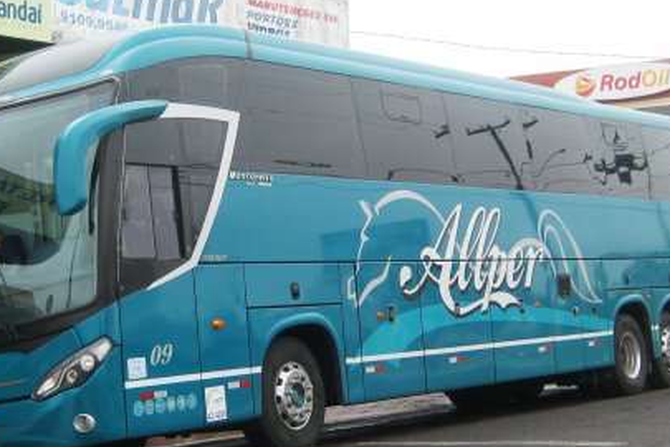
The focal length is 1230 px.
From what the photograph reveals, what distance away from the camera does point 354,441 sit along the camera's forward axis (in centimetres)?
1314

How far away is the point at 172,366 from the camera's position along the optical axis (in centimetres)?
1024

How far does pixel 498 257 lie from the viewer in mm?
14687

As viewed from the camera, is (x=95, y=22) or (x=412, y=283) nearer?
(x=412, y=283)

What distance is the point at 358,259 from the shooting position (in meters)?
12.5

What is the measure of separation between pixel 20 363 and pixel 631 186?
1057 centimetres

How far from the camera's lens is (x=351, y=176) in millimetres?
12524

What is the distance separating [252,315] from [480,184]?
443 centimetres

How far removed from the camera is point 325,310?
12.0m

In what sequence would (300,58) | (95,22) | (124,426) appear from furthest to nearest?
1. (95,22)
2. (300,58)
3. (124,426)

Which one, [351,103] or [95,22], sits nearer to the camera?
[351,103]

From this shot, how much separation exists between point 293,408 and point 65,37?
27.0 ft

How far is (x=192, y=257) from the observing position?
10.6 metres

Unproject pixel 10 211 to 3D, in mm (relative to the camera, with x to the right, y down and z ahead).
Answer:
(-2658, -102, 9955)

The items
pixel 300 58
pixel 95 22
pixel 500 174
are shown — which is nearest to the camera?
pixel 300 58

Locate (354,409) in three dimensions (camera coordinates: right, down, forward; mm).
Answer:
(295, 2780, 18355)

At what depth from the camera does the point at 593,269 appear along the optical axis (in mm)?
16475

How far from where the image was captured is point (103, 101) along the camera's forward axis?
1013cm

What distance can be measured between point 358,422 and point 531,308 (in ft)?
9.26

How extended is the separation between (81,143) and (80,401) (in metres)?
2.09

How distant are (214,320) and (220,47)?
2.53m

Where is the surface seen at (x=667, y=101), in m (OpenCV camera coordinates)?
(8.26, -3.02, 31.07)
